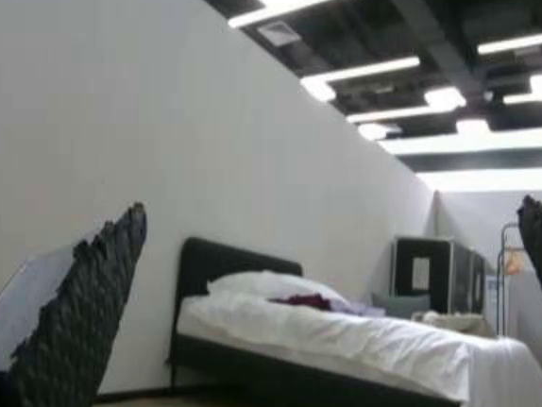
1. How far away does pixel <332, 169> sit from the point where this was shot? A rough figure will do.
In camera coordinates, pixel <332, 169> has a depth of 4.6 m.
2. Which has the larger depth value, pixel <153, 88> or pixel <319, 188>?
Of pixel <153, 88> and pixel <319, 188>, the more remote from the camera is pixel <319, 188>.
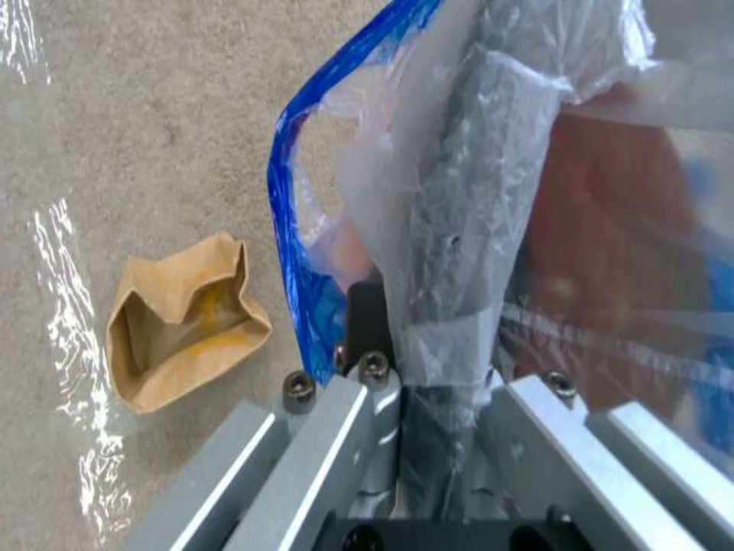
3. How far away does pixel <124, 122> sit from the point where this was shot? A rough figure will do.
In camera coordinates, pixel <124, 122> has a depth of 0.4 m.
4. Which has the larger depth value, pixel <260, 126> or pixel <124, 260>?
Of pixel <260, 126> and pixel <124, 260>, the more remote from the camera is pixel <260, 126>.
